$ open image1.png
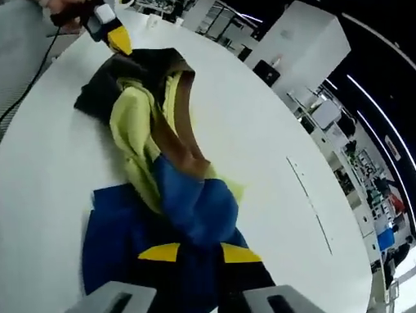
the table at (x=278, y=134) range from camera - 52.1 cm
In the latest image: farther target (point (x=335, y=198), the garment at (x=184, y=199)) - Point (x=335, y=198)
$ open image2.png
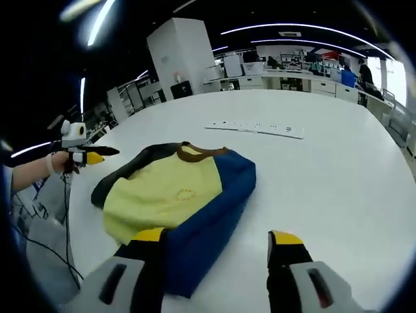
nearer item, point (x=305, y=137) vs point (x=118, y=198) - Point (x=118, y=198)
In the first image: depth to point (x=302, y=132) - 84.1 cm
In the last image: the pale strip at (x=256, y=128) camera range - 34.7 cm
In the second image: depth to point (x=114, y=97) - 432.6 cm
